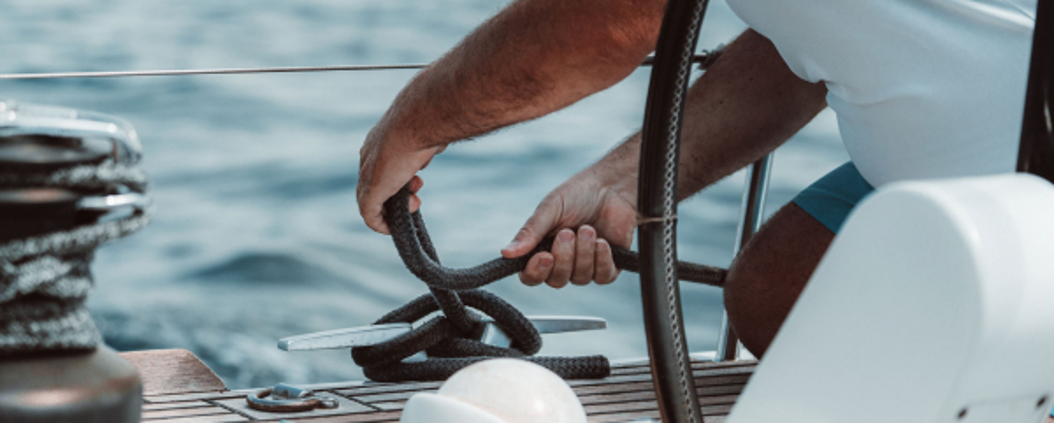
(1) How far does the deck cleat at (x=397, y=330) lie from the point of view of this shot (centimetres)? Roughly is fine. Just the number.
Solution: 140
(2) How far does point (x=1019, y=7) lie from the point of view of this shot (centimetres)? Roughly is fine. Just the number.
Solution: 112
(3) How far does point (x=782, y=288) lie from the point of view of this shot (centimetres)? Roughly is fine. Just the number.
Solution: 147
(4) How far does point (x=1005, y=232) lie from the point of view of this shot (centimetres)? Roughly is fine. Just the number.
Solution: 77
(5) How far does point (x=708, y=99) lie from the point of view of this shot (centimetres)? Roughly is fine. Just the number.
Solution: 153
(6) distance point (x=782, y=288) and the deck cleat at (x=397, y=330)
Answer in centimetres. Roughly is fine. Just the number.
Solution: 34
